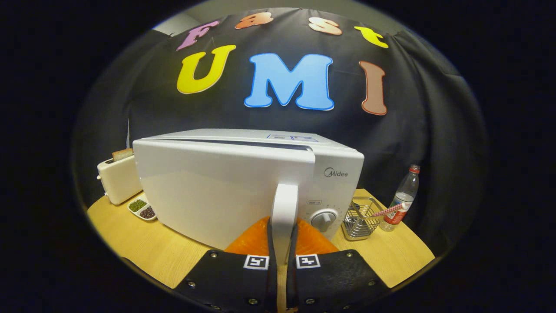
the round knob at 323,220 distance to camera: 17.9 centimeters
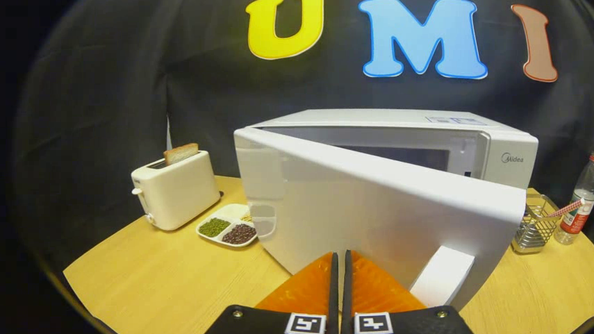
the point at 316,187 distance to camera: 17.0 centimeters
